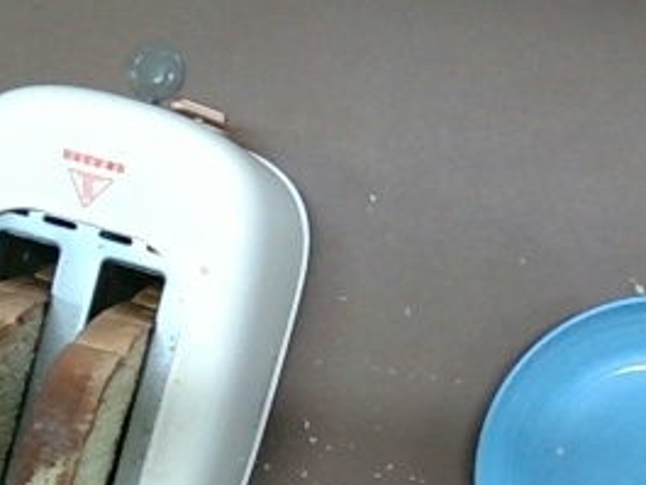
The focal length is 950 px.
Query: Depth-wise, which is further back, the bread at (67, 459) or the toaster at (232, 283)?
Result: toaster
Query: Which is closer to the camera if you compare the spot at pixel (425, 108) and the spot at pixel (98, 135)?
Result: spot at pixel (98, 135)
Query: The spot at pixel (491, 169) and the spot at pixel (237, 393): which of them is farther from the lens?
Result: spot at pixel (491, 169)
